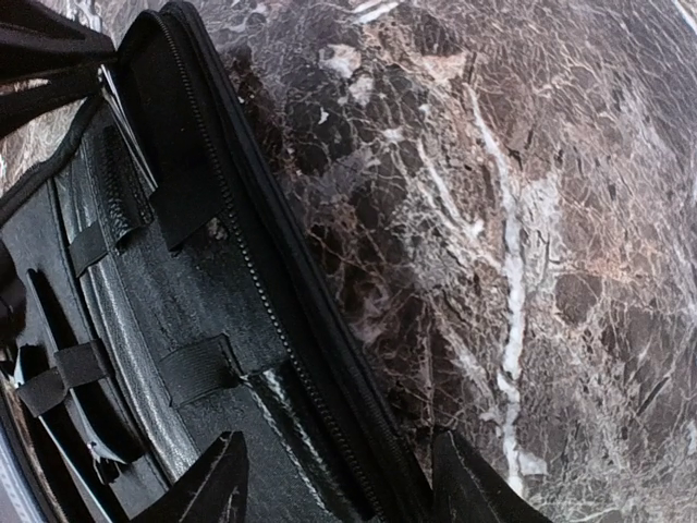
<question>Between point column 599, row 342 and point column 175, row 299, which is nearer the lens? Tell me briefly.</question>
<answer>Point column 599, row 342, I think.</answer>
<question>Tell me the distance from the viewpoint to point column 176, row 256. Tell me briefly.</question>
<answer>Somewhere near 121 mm.</answer>
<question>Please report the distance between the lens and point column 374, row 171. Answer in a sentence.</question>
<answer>The depth is 117 mm.</answer>
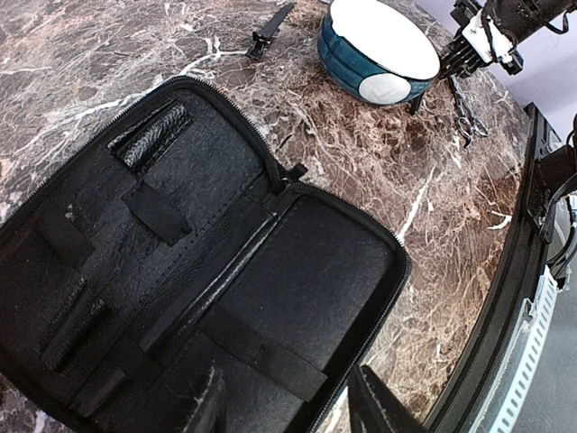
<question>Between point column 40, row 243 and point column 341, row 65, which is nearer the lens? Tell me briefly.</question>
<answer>Point column 40, row 243, I think.</answer>
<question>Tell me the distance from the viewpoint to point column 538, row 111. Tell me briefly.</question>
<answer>Somewhere near 424 mm.</answer>
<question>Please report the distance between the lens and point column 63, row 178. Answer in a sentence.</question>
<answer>The depth is 143 mm.</answer>
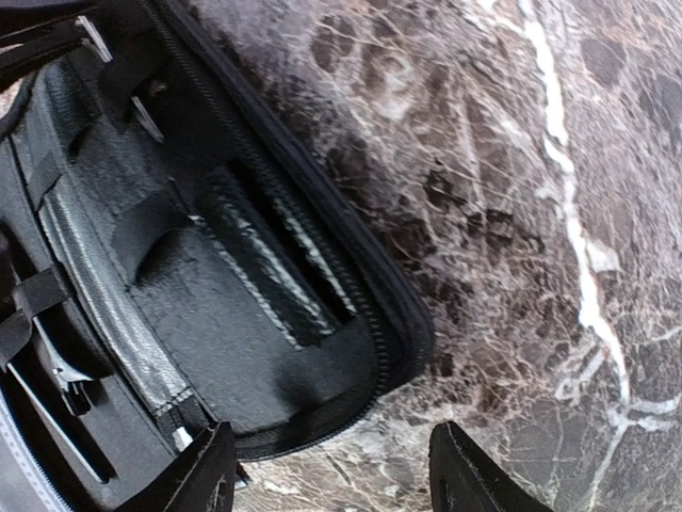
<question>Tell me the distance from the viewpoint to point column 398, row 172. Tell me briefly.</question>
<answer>Somewhere near 101 mm.</answer>
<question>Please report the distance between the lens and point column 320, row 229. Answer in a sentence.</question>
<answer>The depth is 97 mm.</answer>
